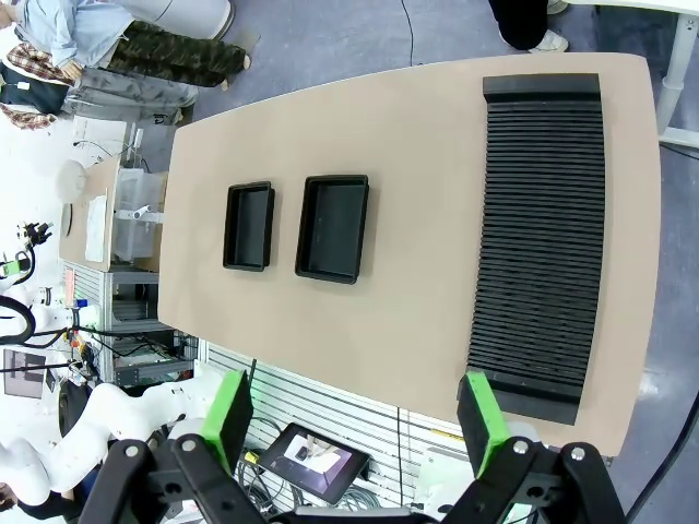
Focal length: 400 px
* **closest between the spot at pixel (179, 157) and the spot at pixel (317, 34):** spot at pixel (179, 157)
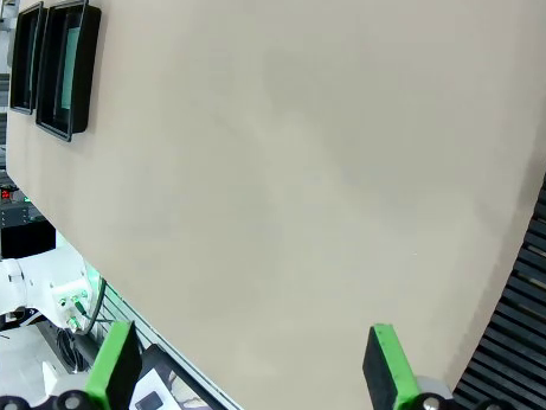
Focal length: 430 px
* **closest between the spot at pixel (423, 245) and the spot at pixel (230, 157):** spot at pixel (423, 245)
